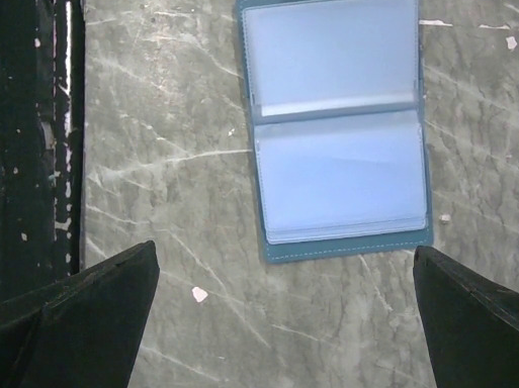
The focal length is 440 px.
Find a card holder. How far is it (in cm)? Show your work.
Location: (328, 35)
Edge pixels: (250, 129), (421, 111)
Size in the image = sqrt((421 - 250)^2 + (129 - 111)^2) = 172 px
Actual size: about 10.1 cm
Distance from the camera = focal length * actual size / size in the image = 440 * 10.1 / 172 = 25.8 cm
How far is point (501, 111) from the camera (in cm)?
26.5
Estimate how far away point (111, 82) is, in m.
0.263
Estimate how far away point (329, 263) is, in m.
0.275
